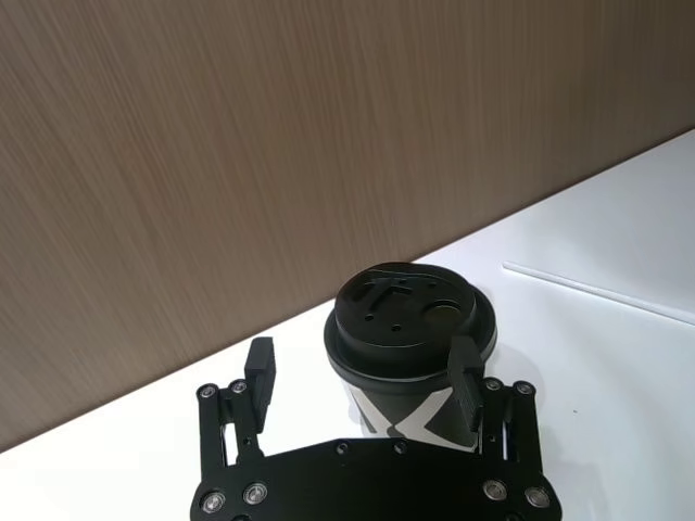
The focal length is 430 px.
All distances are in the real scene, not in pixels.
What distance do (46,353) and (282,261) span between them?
0.20m

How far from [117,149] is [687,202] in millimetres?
555

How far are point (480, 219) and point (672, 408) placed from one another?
0.28m

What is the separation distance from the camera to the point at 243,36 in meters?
0.31

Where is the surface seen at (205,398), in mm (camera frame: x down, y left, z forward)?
(48, 49, 149)

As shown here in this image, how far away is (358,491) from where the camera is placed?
11.0 centimetres

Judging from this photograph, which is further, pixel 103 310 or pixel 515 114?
pixel 515 114

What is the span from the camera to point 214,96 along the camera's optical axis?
31.3cm

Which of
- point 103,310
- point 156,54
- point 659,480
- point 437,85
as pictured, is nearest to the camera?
point 659,480

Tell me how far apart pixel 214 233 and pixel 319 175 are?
4.07 inches

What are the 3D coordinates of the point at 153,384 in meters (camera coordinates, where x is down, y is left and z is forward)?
(0.109, 0.171, 0.377)

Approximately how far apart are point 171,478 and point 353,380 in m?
0.18

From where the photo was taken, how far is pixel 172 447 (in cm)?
31.2

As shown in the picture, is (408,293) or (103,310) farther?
(103,310)

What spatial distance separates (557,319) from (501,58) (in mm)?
257

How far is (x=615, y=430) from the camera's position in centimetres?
24.9

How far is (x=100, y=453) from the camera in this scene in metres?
0.32

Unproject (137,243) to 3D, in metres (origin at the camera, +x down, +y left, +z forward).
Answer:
(-0.015, 0.161, 0.328)

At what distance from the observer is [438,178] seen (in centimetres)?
43.8

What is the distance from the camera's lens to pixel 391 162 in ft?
1.33

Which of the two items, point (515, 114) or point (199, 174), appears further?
point (515, 114)

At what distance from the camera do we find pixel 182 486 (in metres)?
0.28

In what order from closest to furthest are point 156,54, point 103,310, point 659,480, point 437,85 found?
point 659,480 < point 156,54 < point 103,310 < point 437,85
